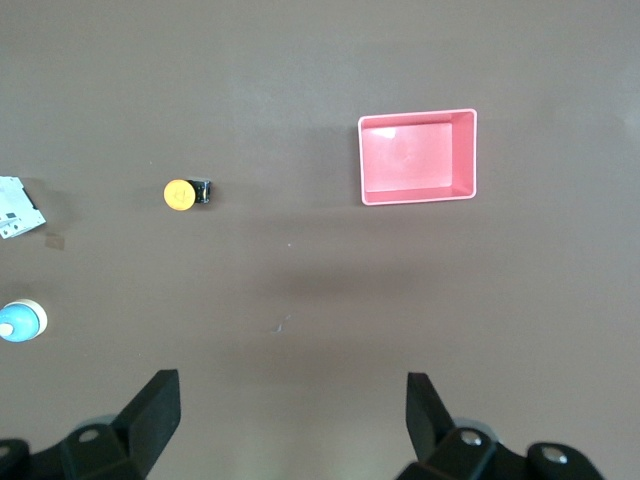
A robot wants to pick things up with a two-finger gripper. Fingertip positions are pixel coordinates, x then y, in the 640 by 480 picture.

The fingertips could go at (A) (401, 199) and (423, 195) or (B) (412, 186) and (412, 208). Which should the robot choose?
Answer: B

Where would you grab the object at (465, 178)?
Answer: [[412, 187], [413, 207]]

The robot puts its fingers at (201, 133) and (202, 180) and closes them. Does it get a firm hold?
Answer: No

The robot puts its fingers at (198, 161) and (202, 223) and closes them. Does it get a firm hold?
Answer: Yes

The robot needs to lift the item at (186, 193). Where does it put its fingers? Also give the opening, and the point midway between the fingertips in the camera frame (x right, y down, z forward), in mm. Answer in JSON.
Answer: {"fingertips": [[180, 171], [194, 214]], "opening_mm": 58, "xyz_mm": [-178, -64, 510]}

